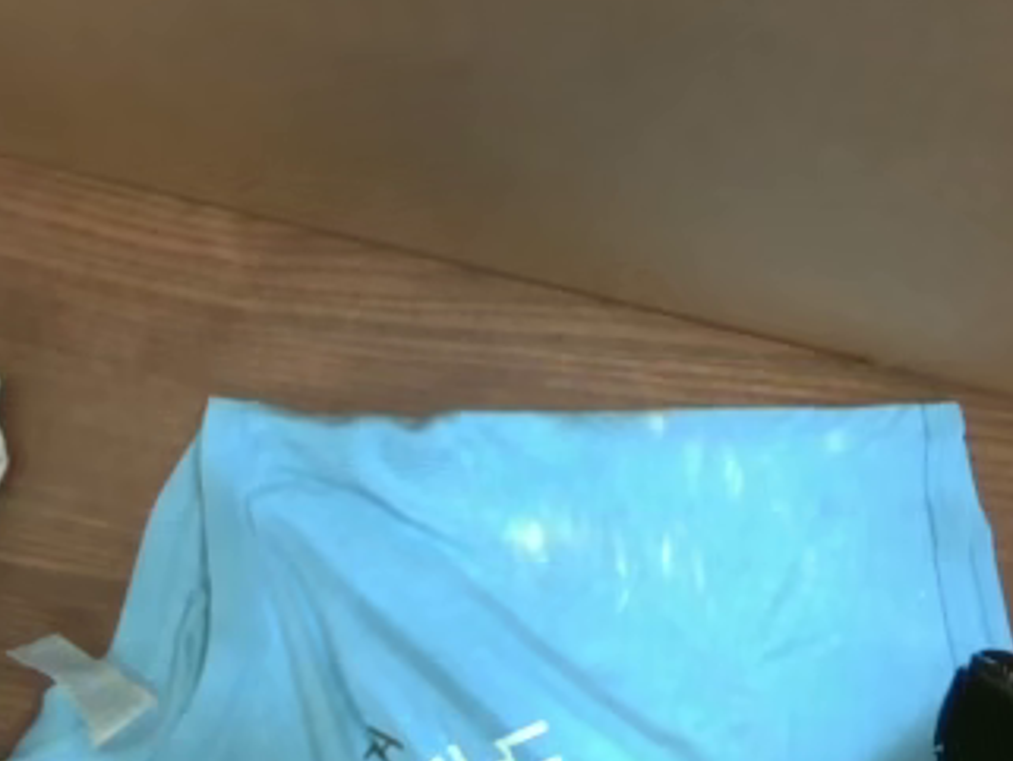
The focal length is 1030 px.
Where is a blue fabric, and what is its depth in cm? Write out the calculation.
Pixel: (547, 652)
Endpoints: (115, 645), (1008, 645)
Size in pixels = 1008 - 115 = 893 px
Real size ≈ 35.9 cm
Depth = focal length * real size / size in pixels = 1030 * 35.9 / 893 = 41.4 cm
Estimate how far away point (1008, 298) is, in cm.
37.7
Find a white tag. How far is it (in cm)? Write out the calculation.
Pixel: (105, 696)
Endpoints: (48, 639), (127, 724)
Size in pixels = sqrt((127 - 48)^2 + (724 - 639)^2) = 116 px
Real size ≈ 4.4 cm
Depth = focal length * real size / size in pixels = 1030 * 4.4 / 116 = 39.1 cm
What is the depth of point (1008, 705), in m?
0.085
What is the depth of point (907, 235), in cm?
34.9
